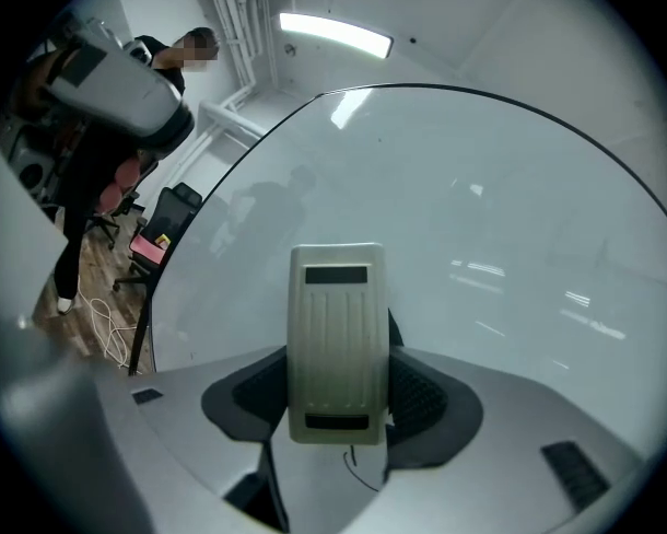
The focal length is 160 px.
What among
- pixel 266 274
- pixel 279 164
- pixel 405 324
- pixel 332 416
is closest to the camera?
pixel 332 416

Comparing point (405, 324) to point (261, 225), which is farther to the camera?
point (261, 225)

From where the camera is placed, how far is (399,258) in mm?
124

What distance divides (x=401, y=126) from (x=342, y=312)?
0.265 metres

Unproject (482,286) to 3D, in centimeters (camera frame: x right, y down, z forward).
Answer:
(10.4, 1.3, 9.1)

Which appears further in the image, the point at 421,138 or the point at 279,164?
the point at 279,164

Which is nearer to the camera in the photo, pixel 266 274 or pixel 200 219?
pixel 266 274

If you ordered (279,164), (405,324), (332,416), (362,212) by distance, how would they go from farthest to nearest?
(279,164)
(362,212)
(405,324)
(332,416)

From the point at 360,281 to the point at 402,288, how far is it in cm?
4.8

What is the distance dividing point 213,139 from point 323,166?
2.987m

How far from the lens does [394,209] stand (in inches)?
5.57

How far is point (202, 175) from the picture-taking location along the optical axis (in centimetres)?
187.4

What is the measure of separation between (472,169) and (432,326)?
0.525 feet

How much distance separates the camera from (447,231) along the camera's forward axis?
11.5 cm

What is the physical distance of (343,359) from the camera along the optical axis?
76 millimetres

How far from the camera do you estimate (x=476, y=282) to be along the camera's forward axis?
0.308 ft

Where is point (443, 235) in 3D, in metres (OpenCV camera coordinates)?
(0.087, -0.025, 0.115)

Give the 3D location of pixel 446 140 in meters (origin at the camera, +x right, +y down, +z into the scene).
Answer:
(0.136, -0.153, 0.147)

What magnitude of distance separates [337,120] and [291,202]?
0.710 ft

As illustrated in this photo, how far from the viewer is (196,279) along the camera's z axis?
246 millimetres

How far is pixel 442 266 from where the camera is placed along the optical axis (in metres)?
0.108

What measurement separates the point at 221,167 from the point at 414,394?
290.6 cm

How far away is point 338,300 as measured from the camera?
0.084 metres
